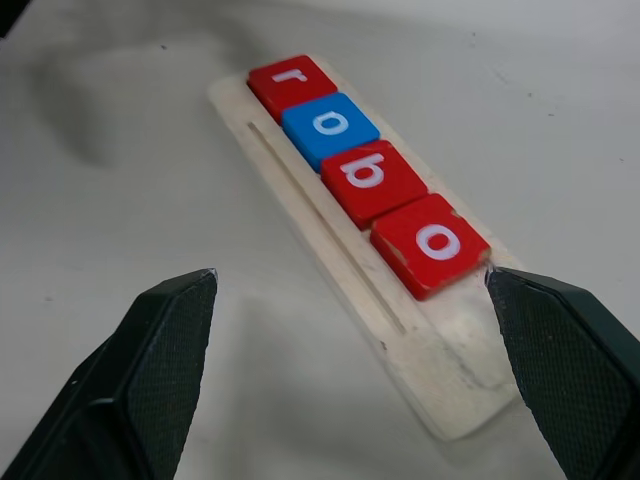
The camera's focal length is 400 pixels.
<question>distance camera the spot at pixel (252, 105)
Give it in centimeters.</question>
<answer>18.1</answer>
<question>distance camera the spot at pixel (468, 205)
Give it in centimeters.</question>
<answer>15.8</answer>
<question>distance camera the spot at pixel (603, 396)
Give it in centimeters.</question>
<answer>6.1</answer>
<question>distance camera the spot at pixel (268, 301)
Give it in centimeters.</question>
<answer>13.2</answer>
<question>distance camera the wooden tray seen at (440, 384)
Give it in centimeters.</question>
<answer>11.8</answer>
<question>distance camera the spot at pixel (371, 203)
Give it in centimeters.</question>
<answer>14.4</answer>
